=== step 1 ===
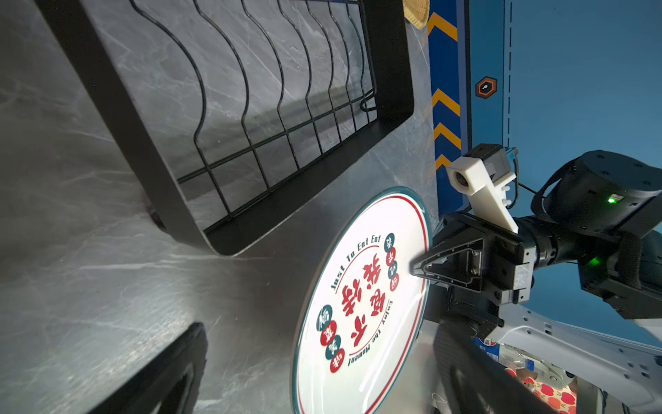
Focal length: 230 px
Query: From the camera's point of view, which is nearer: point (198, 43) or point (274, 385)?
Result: Point (198, 43) sits closer.
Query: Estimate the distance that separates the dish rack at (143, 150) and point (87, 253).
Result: Around 7.6 cm.
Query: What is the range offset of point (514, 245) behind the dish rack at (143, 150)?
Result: Roughly 14.2 cm.
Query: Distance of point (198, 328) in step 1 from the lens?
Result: 8.7 cm from the camera.
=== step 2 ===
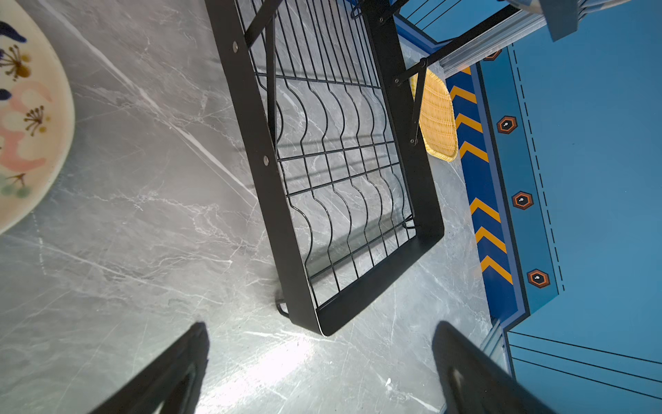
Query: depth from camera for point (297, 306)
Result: It's roughly 21.4 cm from the lens.
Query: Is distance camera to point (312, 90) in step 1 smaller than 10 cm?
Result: no
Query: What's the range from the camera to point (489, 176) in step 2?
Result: Roughly 67.6 cm.
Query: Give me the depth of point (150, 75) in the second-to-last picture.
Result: Roughly 13.8 cm.
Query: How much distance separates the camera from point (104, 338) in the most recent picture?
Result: Point (104, 338) in the most recent picture sits about 16.7 cm away.
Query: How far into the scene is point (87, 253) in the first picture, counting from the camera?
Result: Estimated at 12.1 cm.
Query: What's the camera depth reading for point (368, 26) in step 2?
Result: Looks like 39.7 cm.
